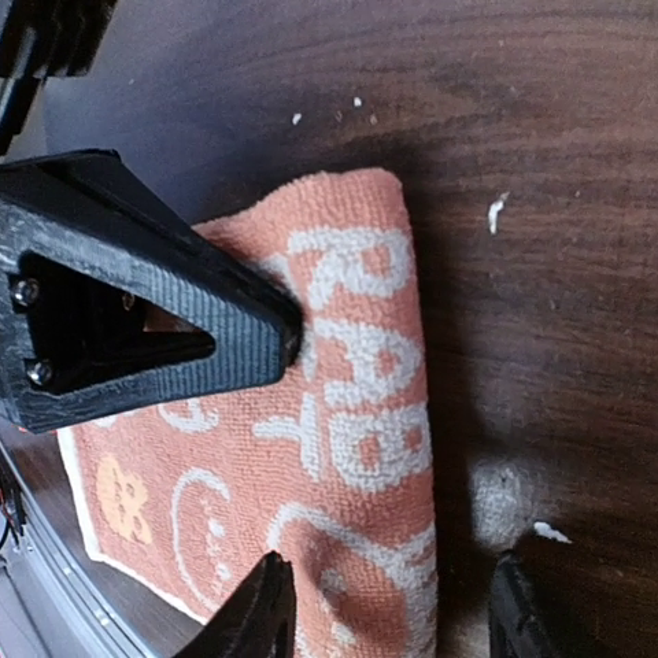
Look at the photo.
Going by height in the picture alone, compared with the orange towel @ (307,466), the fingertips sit lower.
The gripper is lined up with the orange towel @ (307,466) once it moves 1.8 cm left and 1.9 cm up.
